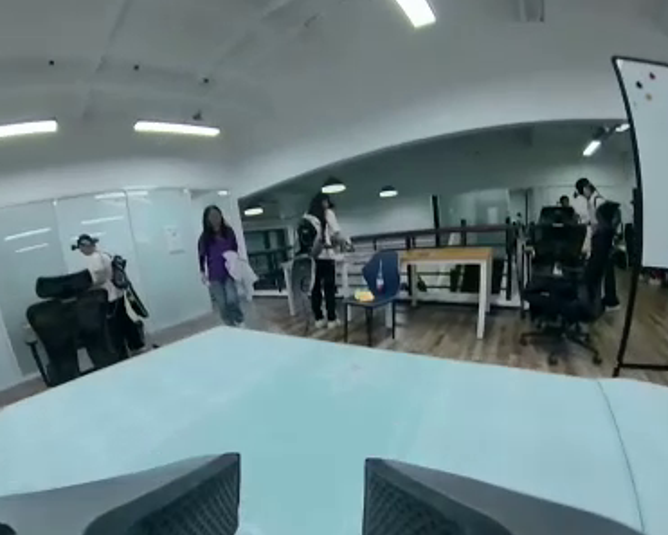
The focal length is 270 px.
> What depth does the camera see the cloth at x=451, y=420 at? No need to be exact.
Somewhere near 0.3 m.
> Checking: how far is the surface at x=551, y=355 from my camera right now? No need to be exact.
1.7 m from the camera.
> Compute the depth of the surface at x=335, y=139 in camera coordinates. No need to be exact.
4.0 m.
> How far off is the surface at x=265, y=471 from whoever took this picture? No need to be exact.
It's roughly 0.2 m from the lens.
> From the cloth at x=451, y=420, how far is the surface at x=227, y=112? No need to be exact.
Around 5.3 m.
